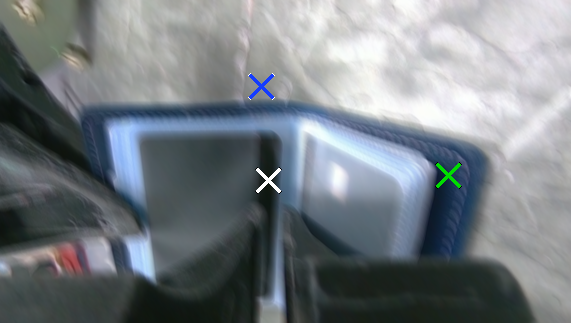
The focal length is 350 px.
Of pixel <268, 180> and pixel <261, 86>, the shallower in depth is pixel <268, 180>.
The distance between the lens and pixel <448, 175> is 97mm.
